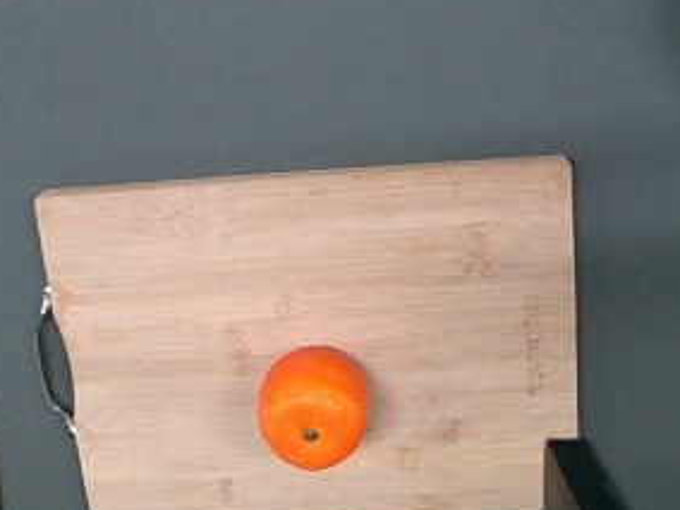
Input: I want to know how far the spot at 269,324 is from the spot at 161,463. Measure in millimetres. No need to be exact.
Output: The direct distance between the spot at 269,324 and the spot at 161,463 works out to 127 mm.
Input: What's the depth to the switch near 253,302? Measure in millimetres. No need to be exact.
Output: I don't see the switch anywhere in the frame.
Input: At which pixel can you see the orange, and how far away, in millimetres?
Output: 314,408, 554 mm
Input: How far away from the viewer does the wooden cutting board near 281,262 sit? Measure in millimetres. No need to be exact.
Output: From where the picture was taken, the wooden cutting board near 281,262 is about 582 mm away.
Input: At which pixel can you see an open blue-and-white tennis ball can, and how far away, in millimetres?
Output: I don't see the open blue-and-white tennis ball can anywhere in the frame.
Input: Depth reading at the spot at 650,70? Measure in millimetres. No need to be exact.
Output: The spot at 650,70 appears at a camera distance of 539 mm.
